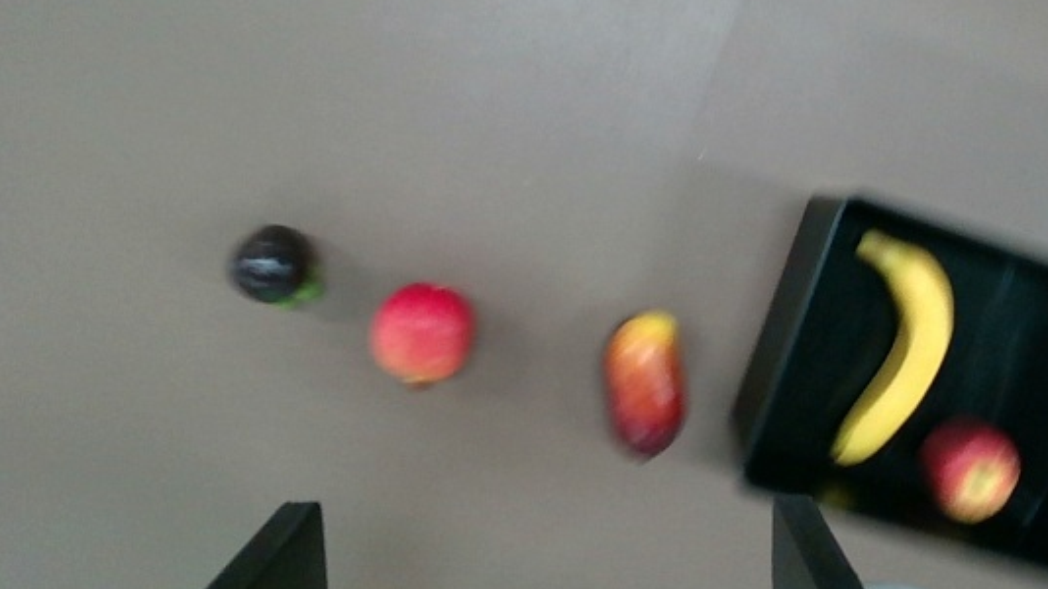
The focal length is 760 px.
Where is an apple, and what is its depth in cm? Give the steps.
Pixel: (972, 464)
Edges: (929, 488), (1013, 446)
Apparent size = √((1013 − 929)² + (488 − 446)²) = 94 px
Real size ≈ 7.6 cm
Depth = focal length × real size / apparent size = 760 × 7.6 / 94 = 61.4 cm
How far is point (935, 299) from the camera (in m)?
0.61
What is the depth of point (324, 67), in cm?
60.9
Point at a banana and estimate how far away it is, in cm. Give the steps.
Pixel: (919, 287)
Edges: (885, 442), (910, 243)
Apparent size = √((910 − 885)² + (442 − 243)²) = 201 px
Real size ≈ 16.9 cm
Depth = focal length × real size / apparent size = 760 × 16.9 / 201 = 63.9 cm
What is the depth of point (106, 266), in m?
0.63
